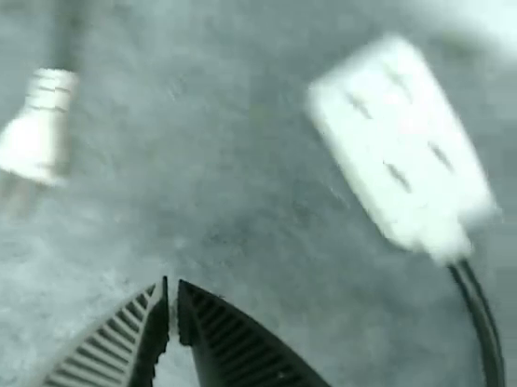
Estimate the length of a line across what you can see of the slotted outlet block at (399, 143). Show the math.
Real size ≈ 6.6 cm
Opposite edges: (349, 57), (465, 256)
Apparent size = √((465 - 349)² + (256 - 57)²) = 230 px
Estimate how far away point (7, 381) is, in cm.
14.5
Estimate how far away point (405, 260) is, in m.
0.124
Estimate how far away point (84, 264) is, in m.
0.137
